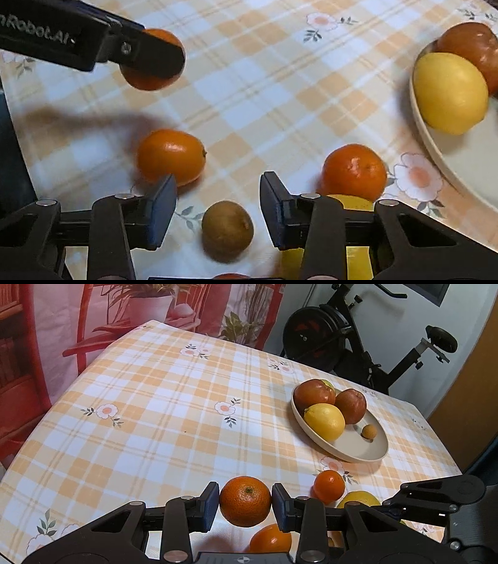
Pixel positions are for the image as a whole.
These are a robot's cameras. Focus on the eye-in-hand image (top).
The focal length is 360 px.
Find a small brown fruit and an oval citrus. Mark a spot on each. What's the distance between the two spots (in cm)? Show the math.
Small brown fruit: pixel (227, 231), depth ≈ 17.5 cm
Oval citrus: pixel (171, 157), depth ≈ 19.8 cm
Gap in the image plane ≈ 4.7 cm
Depth gap = 19.8 − 17.5 = 2.3 cm
Straight-line distance = √(gap in the image plane² + depth gap²) = √(4.7² + 2.3²) = 5.2 cm
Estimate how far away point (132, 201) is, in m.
0.101
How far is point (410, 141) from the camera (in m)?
0.236
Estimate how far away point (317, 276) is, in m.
0.061
